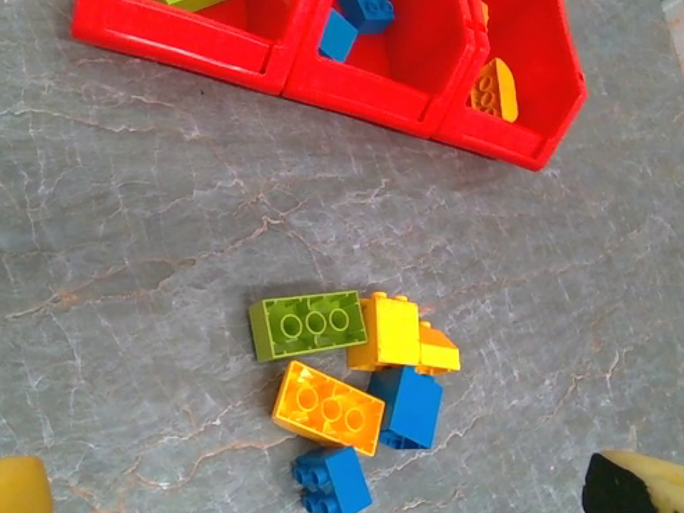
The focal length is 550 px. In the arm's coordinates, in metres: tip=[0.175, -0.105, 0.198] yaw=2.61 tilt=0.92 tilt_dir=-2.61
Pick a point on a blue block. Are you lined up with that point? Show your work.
Blue block: at (330, 476)
Going straight down, the gripper lands at: (94, 471)
Offset right in the picture: about 0.108 m
Offset up in the picture: about -0.005 m
Picture right, in the arm's axes = (cos(yaw), sin(yaw)) = (cos(2.61), sin(2.61)) = (-0.862, 0.507)
Picture up, in the arm's axes = (-sin(yaw), cos(yaw)) = (-0.507, -0.862)
Move = offset right * picture right + offset up * picture up = 0.108 * (-0.862, 0.507) + (-0.005) * (-0.507, -0.862) = (-0.091, 0.059) m
New position = tip + move = (0.175, -0.105) + (-0.091, 0.059) = (0.084, -0.046) m
Length of the move = sqrt((-0.091)^2 + 0.059^2) = 0.108 m
Lined up (within 0.02 m)? 0.108 >= 0.02, so no
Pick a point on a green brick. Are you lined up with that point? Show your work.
Green brick: at (310, 323)
Going straight down, the gripper lands at: (94, 471)
Offset right in the picture: about 0.109 m
Offset up in the picture: about 0.079 m
Picture right, in the arm's axes = (cos(yaw), sin(yaw)) = (cos(2.61), sin(2.61)) = (-0.862, 0.507)
Picture up, in the arm's axes = (-sin(yaw), cos(yaw)) = (-0.507, -0.862)
Move = offset right * picture right + offset up * picture up = 0.109 * (-0.862, 0.507) + 0.079 * (-0.507, -0.862) = (-0.134, -0.013) m
New position = tip + move = (0.175, -0.105) + (-0.134, -0.013) = (0.041, -0.118) m
Length of the move = sqrt((-0.134)^2 + (-0.013)^2) = 0.135 m
Lined up (within 0.02 m)? 0.135 >= 0.02, so no
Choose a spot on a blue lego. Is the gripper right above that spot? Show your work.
Blue lego: at (363, 0)
Going straight down, the gripper lands at: (94, 471)
Offset right in the picture: about 0.150 m
Offset up in the picture: about 0.325 m
Picture right, in the arm's axes = (cos(yaw), sin(yaw)) = (cos(2.61), sin(2.61)) = (-0.862, 0.507)
Picture up, in the arm's axes = (-sin(yaw), cos(yaw)) = (-0.507, -0.862)
Move = offset right * picture right + offset up * picture up = 0.150 * (-0.862, 0.507) + 0.325 * (-0.507, -0.862) = (-0.294, -0.204) m
New position = tip + move = (0.175, -0.105) + (-0.294, -0.204) = (-0.119, -0.309) m
Length of the move = sqrt((-0.294)^2 + (-0.204)^2) = 0.358 m
Lined up (within 0.02 m)? 0.358 >= 0.02, so no
